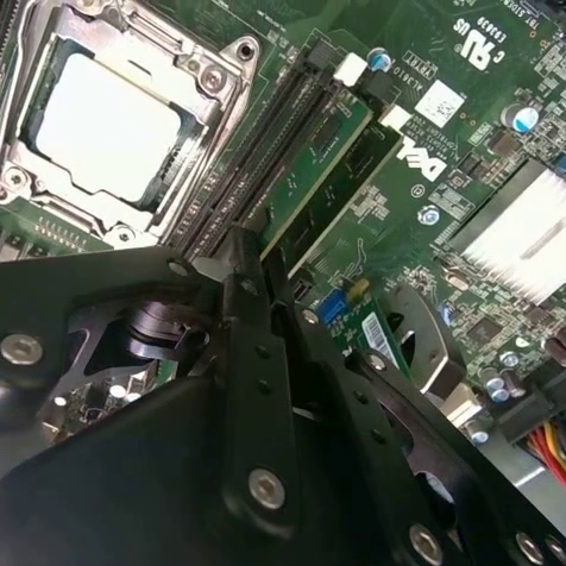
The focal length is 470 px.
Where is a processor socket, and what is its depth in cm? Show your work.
Pixel: (121, 112)
Edges: (14, 89), (218, 153)
Span in the image = √((218 − 14)² + (153 − 89)²) = 214 px
Actual span ≈ 7.5 cm
Distance from the camera = focal length × actual span ÷ span in the image = 470 × 7.5 ÷ 214 = 16.5 cm
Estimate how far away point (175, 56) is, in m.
0.155
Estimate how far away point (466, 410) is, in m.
0.217
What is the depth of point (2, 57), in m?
0.160
